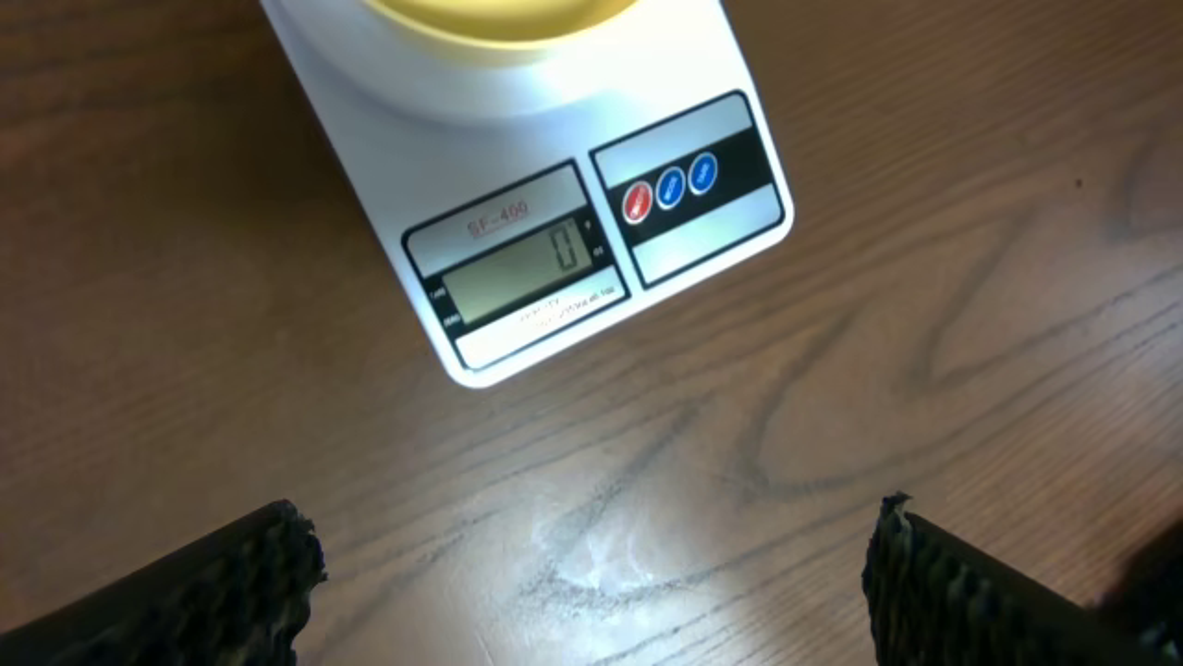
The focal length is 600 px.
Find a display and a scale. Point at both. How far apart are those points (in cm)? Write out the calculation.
Display: at (548, 258), depth: about 21.7 cm
Scale: at (568, 176), depth: about 21.5 cm
Offset in the image plane: about 3.0 cm
Depth offset = 21.7 - 21.5 = 0.2 cm
Straight-line distance = sqrt(offset in the image plane^2 + depth offset^2) = sqrt(3.0^2 + 0.2^2) = 3.0 cm
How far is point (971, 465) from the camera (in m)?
0.284
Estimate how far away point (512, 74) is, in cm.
18.7
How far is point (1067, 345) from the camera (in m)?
0.296
